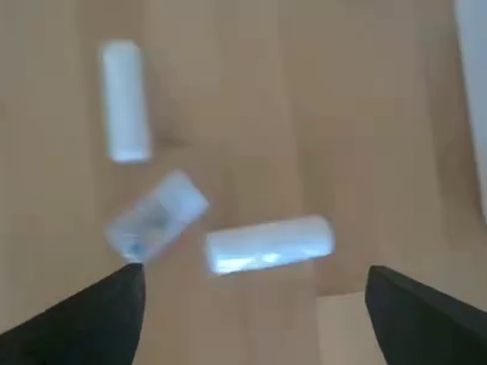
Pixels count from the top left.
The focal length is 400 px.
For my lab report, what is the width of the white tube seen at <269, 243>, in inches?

It's about 1.1 inches across.

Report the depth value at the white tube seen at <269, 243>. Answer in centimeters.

Close to 24.9 centimeters.

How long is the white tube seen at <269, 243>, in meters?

It measures roughly 0.082 meters.

